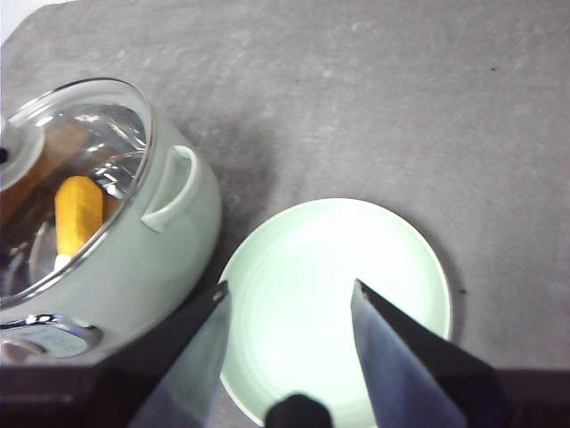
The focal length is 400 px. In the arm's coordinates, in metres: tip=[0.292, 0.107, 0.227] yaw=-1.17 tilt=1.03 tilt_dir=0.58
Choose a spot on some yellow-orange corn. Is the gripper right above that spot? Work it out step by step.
Yellow-orange corn: pixel (76, 213)
Where the gripper would land: (373, 412)
Gap right in the image ~ -0.257 m
Gap up in the image ~ 0.174 m
Image right, in the arm's axes = (cos(yaw), sin(yaw)) = (cos(-1.17), sin(-1.17)) = (0.390, -0.921)
Image up, in the arm's axes = (-sin(yaw), cos(yaw)) = (0.921, 0.390)
Move = gap right * image right + gap up * image up = -0.257 * (0.390, -0.921) + 0.174 * (0.921, 0.390) = (0.060, 0.305) m
New position = tip + move = (0.292, 0.107) + (0.060, 0.305) = (0.352, 0.412) m
Length of the move = sqrt(0.060**2 + 0.305**2) = 0.311 m
Lined up (within 0.02 m)? 0.311 >= 0.02, so no
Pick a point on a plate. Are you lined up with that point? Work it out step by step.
Plate: pixel (401, 259)
Where the gripper would land: (373, 412)
Gap right in the image ~ 0.039 m
Gap up in the image ~ 0.112 m
Image right, in the arm's axes = (cos(yaw), sin(yaw)) = (cos(-1.17), sin(-1.17)) = (0.390, -0.921)
Image up, in the arm's axes = (-sin(yaw), cos(yaw)) = (0.921, 0.390)
Move = gap right * image right + gap up * image up = 0.039 * (0.390, -0.921) + 0.112 * (0.921, 0.390) = (0.118, 0.008) m
New position = tip + move = (0.292, 0.107) + (0.118, 0.008) = (0.410, 0.115) m
Length of the move = sqrt(0.118**2 + 0.008**2) = 0.118 m
Lined up (within 0.02 m)? 0.118 >= 0.02, so no
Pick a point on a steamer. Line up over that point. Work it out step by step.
Steamer: pixel (170, 232)
Where the gripper would land: (373, 412)
Gap right in the image ~ -0.142 m
Gap up in the image ~ 0.127 m
Image right, in the arm's axes = (cos(yaw), sin(yaw)) = (cos(-1.17), sin(-1.17)) = (0.390, -0.921)
Image up, in the arm's axes = (-sin(yaw), cos(yaw)) = (0.921, 0.390)
Move = gap right * image right + gap up * image up = -0.142 * (0.390, -0.921) + 0.127 * (0.921, 0.390) = (0.062, 0.180) m
New position = tip + move = (0.292, 0.107) + (0.062, 0.180) = (0.354, 0.287) m
Length of the move = sqrt(0.062**2 + 0.180**2) = 0.190 m
Lined up already (within 0.02 m)? 0.190 >= 0.02, so no
